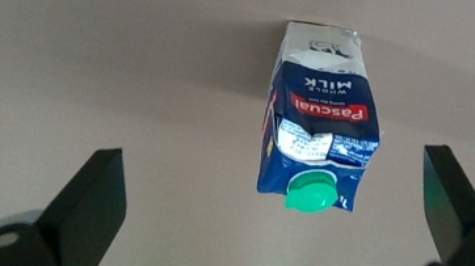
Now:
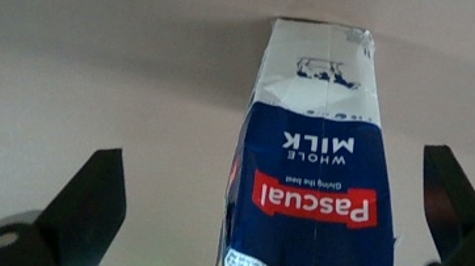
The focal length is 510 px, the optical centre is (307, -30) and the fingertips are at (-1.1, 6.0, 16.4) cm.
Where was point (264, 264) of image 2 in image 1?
[303, 129]
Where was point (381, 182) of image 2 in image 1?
[369, 104]
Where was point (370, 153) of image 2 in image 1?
[362, 90]
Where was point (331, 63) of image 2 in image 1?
[332, 44]
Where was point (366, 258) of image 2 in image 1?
[362, 133]
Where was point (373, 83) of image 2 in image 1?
[362, 59]
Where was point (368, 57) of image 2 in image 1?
[356, 45]
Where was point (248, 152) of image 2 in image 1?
[284, 85]
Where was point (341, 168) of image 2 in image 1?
[344, 96]
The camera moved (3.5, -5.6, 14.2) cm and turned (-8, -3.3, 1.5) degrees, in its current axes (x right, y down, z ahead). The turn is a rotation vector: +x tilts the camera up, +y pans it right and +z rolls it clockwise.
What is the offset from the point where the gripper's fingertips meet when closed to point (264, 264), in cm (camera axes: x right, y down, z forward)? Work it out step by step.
Same point in image 1: (303, 129)
Lens distortion: small
With the camera's turn undone = (303, 129) rotated by (8, 3.3, -1.5) degrees = (335, 53)
Disparity in y = 53 - 264 = -211 px
Pixels from centre = 53 - (-30) = 83 px
Depth = (focal length * move down - pixels from centre * move ahead) / disparity = (510 * (-5.6) - 83 * 14.2) / (-211) = (-2856 - 1178.6) / (-211) = -4034.6 / (-211) = 19.1 cm
Right of the camera = (x - centre x) * depth / focal length = (264 - 307) * 19.1 / 510 = -1.6 cm
Down from the camera = (y - centre y) * depth / focal length = (264 - (-30)) * 19.1 / 510 = 11.0 cm
From the fingertips = (right, down, depth) - fingertips = (-1.6, 11.0, 19.1) - (-1.1, 6.0, 16.4) = (-0.5, 5.0, 2.7) cm
Between the fingers? no
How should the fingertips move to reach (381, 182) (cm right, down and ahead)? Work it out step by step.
Same point in image 1: (369, 104)
Lens distortion: small
With the camera's turn undone = (369, 104) rotated by (8, 3.3, -1.5) degrees = (400, 29)
Disparity in y = 29 - 182 = -153 px
Pixels from centre = 29 - (-30) = 59 px
Depth = (focal length * move down - pixels from centre * move ahead) / disparity = (510 * (-5.6) - 59 * 14.2) / (-153) = (-2856 - 837.8) / (-153) = -3693.8 / (-153) = 24.1 cm
Right of the camera = (x - centre x) * depth / focal length = (381 - 307) * 24.1 / 510 = 3.5 cm
Down from the camera = (y - centre y) * depth / focal length = (182 - (-30)) * 24.1 / 510 = 10.0 cm
From the fingertips = (right, down, depth) - fingertips = (3.5, 10.0, 24.1) - (-1.1, 6.0, 16.4) = (4.6, 4.0, 7.7) cm
Between the fingers? no
